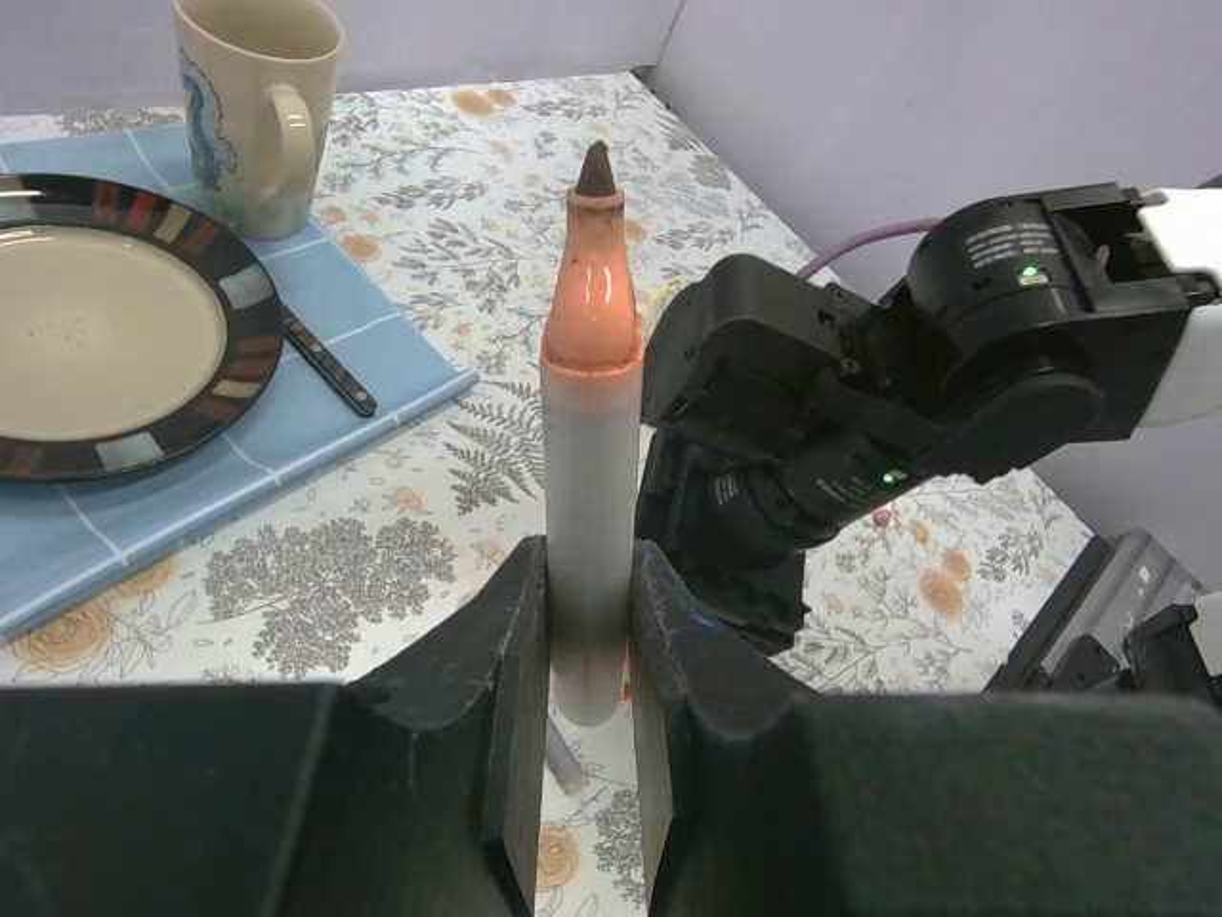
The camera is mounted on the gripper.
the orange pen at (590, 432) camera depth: 4in
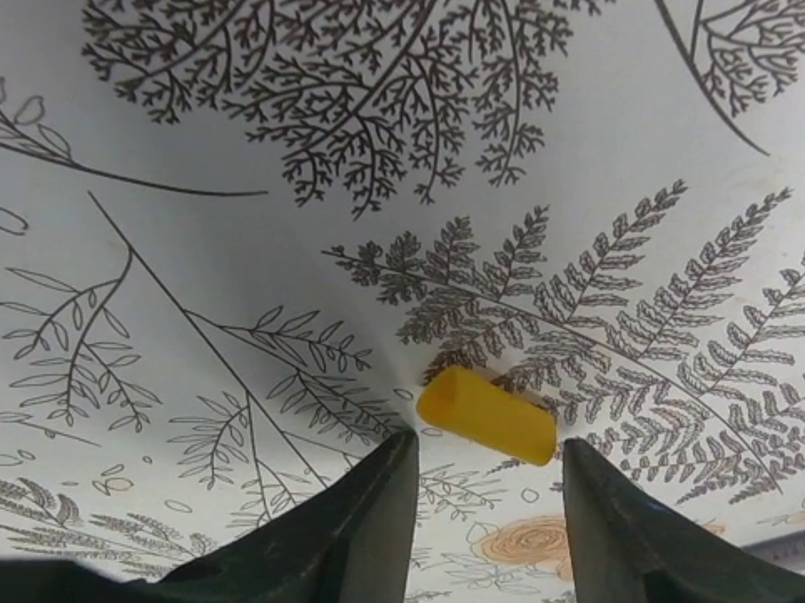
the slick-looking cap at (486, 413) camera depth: 5in
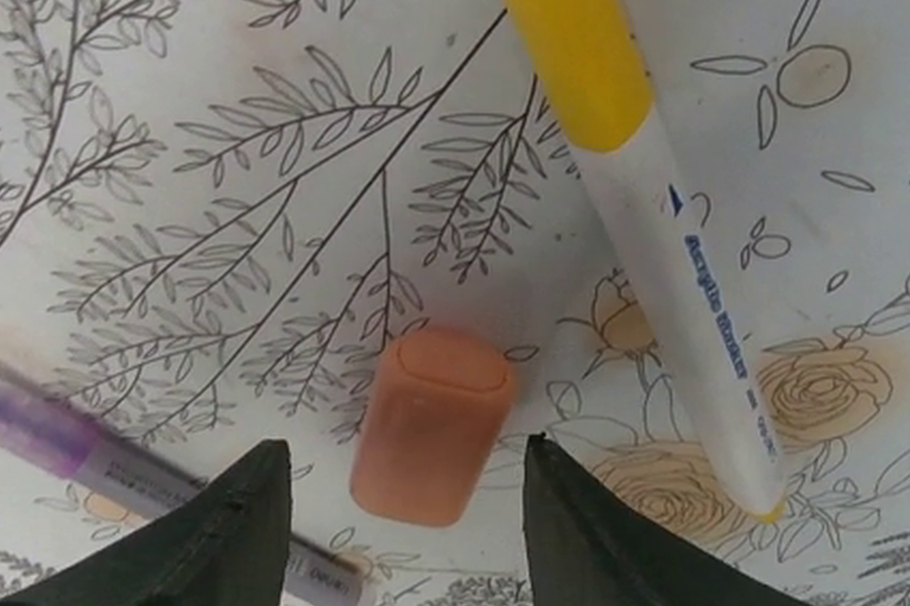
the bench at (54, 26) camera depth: 5in
